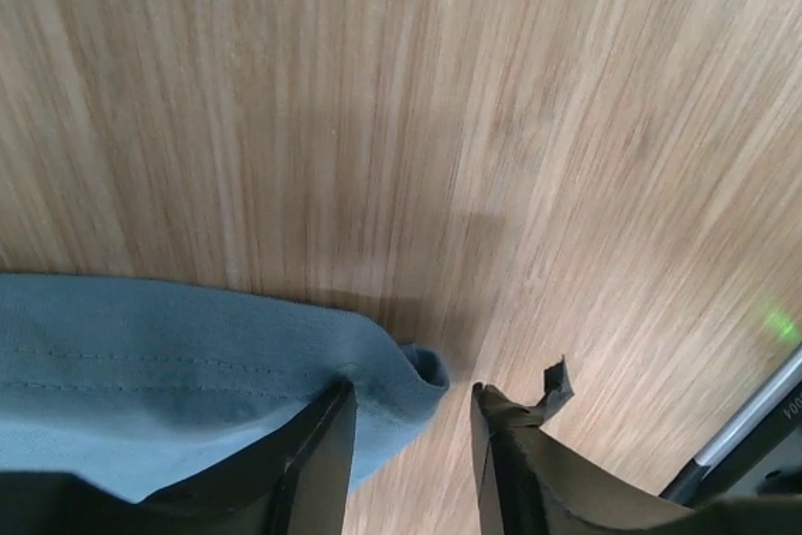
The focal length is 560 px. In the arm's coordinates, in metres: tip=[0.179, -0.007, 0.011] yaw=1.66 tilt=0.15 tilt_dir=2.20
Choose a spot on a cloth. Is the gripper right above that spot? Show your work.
Cloth: pixel (125, 384)
Where the gripper would land: (410, 400)
Gap right in the image ≈ -0.064 m
Gap up in the image ≈ 0.024 m
Image right, in the arm's axes = (cos(yaw), sin(yaw)) = (cos(1.66), sin(1.66)) = (-0.089, 0.996)
Image up, in the arm's axes = (-sin(yaw), cos(yaw)) = (-0.996, -0.089)
Move = gap right × image right + gap up × image up = -0.064 × (-0.089, 0.996) + 0.024 × (-0.996, -0.089) = (-0.018, -0.066) m
Target = tip + move = (0.179, -0.007) + (-0.018, -0.066) = (0.161, -0.073) m
Distance to move = √((-0.018)² + (-0.066)²) = 0.068 m
Lined up (within 0.02 m)? 0.068 ≥ 0.02, so no
